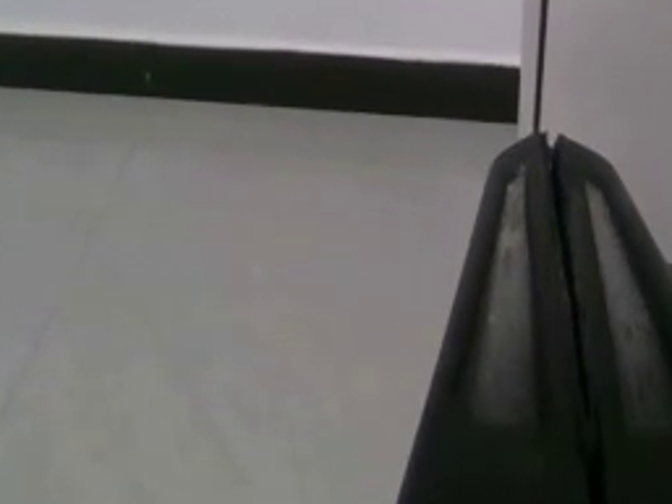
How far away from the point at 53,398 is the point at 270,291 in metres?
0.174

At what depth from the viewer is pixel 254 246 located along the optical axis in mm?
726

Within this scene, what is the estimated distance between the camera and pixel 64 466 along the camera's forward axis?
0.644 metres

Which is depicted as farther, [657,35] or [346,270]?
[346,270]

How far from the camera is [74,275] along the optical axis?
73.1cm

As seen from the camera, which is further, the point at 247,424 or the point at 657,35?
the point at 247,424

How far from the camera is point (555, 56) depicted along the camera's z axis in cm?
41.1

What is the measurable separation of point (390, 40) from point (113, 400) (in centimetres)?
36.4

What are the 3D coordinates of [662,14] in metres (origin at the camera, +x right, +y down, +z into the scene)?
(0.155, -0.113, 0.379)

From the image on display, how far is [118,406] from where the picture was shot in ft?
2.174

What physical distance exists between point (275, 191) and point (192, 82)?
0.138m

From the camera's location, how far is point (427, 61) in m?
0.736

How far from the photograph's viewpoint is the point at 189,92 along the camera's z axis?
812mm

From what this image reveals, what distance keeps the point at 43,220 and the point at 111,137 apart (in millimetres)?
98

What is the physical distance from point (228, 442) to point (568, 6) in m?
0.400

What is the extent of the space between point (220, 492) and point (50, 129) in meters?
0.388

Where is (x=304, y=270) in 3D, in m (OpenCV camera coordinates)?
(-0.022, 0.014, 0.707)

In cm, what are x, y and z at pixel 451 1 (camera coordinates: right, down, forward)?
(9.5, -20.8, 68.6)

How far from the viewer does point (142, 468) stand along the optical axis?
634 mm

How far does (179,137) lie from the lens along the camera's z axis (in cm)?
79.7
